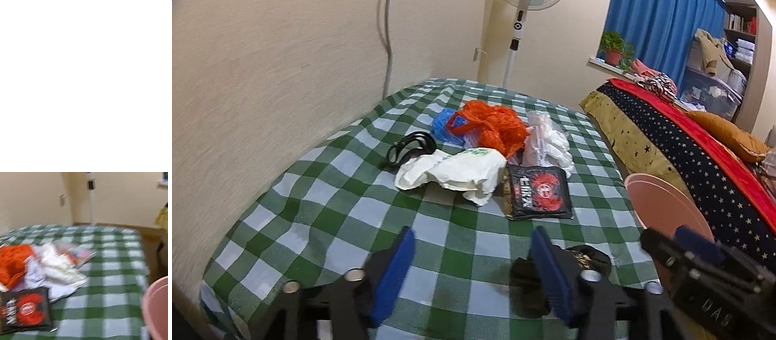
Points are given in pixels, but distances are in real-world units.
Going straight from pixel (162, 296) to pixel (63, 286) covers 19.6 cm.
Depth-wise, pixel (163, 265) exceeds pixel (63, 286) by 85.4 cm.
Pixel (162, 296) sits 34.4 cm from the camera.
Pixel (144, 179) appears at a camera distance of 142.9 cm.
Pixel (80, 328) lies at roughly 22.7 cm from the camera.
The scene depth at pixel (133, 258) is 40.5 cm.
